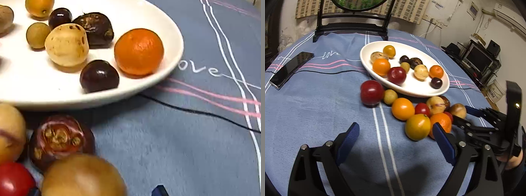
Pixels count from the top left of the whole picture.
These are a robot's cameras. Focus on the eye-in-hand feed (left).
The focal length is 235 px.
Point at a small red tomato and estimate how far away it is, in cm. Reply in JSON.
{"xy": [11, 186], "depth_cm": 11.2}
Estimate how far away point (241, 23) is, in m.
0.33
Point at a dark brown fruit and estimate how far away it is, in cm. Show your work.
Pixel: (61, 140)
Edges: (29, 151), (87, 129)
Apparent size = √((87 - 29)² + (151 - 129)²) = 62 px
Physical size ≈ 3.8 cm
Depth = focal length × physical size / apparent size = 235 × 3.8 / 62 = 14.4 cm
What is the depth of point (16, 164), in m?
0.12
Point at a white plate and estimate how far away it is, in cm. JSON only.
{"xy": [154, 8], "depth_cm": 25.3}
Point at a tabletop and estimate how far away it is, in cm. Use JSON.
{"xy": [215, 172], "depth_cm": 15.2}
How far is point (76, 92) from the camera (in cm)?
18.5
